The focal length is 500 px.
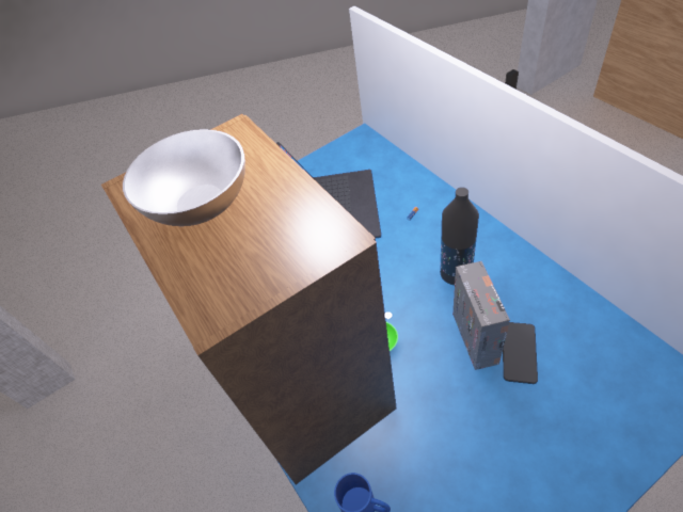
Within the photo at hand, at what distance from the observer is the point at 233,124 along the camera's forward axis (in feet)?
3.048

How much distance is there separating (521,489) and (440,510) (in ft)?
0.567

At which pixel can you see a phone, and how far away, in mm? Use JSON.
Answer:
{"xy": [520, 354], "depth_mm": 1208}

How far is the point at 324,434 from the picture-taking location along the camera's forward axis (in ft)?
3.347

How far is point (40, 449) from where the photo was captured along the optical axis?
7.313ft

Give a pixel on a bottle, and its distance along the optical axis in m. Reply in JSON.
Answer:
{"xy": [458, 235], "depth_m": 1.204}

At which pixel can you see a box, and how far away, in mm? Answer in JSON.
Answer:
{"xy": [479, 315], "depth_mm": 1066}

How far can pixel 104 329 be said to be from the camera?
2.596 m

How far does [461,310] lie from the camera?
1.201m

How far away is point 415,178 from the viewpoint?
164.4 cm

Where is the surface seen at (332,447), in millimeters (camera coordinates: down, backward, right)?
(414, -1087, -20)

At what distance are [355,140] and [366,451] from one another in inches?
43.06

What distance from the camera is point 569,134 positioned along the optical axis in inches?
43.19

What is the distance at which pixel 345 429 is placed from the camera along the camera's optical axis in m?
1.066

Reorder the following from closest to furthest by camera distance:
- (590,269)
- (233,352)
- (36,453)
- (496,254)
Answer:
(233,352) → (590,269) → (496,254) → (36,453)

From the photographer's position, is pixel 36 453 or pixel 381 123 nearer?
pixel 381 123

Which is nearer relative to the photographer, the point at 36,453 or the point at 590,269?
the point at 590,269

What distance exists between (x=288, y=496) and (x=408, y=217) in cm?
121.9

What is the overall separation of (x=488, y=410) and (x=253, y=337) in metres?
0.695

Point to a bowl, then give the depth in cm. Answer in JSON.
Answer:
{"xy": [186, 177], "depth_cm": 83.1}

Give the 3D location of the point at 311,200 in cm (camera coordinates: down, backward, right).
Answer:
(-8.6, -77.7, -4.7)
